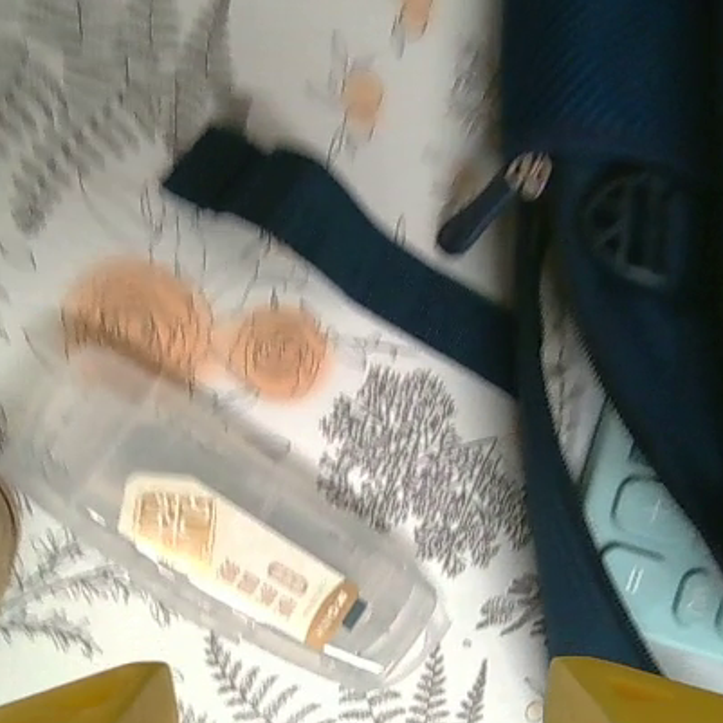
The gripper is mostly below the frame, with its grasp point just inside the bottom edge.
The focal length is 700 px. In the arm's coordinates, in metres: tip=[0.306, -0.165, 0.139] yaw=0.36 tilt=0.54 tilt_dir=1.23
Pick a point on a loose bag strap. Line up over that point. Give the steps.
Loose bag strap: pixel (343, 235)
Where the gripper would land: (223, 546)
Gap right in the picture ≈ 0.039 m
Gap up in the picture ≈ 0.088 m
Picture right, in the arm's axes = (cos(yaw), sin(yaw)) = (cos(0.36), sin(0.36)) = (0.936, 0.352)
Picture up, in the arm's axes = (-sin(yaw), cos(yaw)) = (-0.352, 0.936)
Move = gap right · picture right + gap up · picture up = 0.039 · (0.936, 0.352) + 0.088 · (-0.352, 0.936) = (0.006, 0.096) m
New position = tip + move = (0.306, -0.165) + (0.006, 0.096) = (0.312, -0.069) m
Length of the move = √(0.006² + 0.096²) = 0.096 m
Lined up before the move (within 0.02 m)? 0.096 ≥ 0.02, so no
